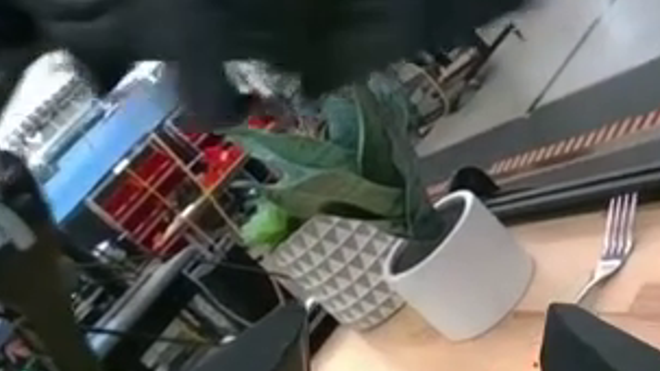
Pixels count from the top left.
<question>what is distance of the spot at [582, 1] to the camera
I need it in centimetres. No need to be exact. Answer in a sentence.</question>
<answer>The spot at [582, 1] has a depth from the camera of 465 cm.</answer>
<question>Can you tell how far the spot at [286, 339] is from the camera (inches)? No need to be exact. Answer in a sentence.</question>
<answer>From the lens, the spot at [286, 339] is about 4 in away.</answer>
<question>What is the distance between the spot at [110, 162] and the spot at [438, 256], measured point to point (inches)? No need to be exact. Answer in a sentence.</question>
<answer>The vector from the spot at [110, 162] to the spot at [438, 256] has a length of 181 in.</answer>
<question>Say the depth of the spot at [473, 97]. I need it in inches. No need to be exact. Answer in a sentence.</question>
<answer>The spot at [473, 97] has a depth from the camera of 201 in.</answer>
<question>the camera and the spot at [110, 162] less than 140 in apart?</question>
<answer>no</answer>
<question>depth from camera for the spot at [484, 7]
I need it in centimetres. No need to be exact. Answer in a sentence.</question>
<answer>The spot at [484, 7] lies at roughly 22 cm from the camera.</answer>
